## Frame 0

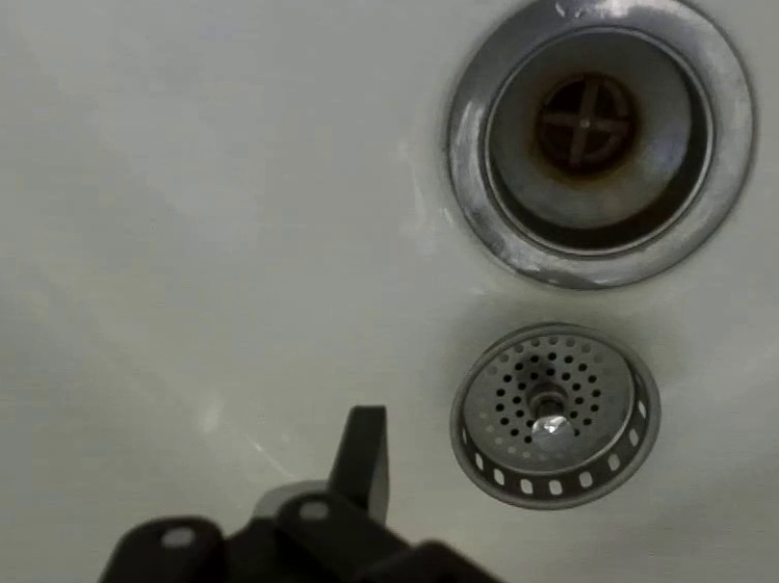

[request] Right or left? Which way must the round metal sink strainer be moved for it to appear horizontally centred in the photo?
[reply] Left
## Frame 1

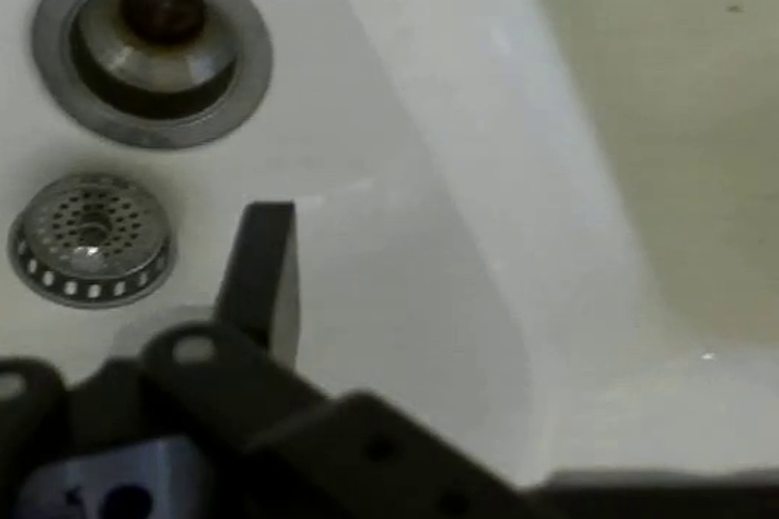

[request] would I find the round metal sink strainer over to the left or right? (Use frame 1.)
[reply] Left
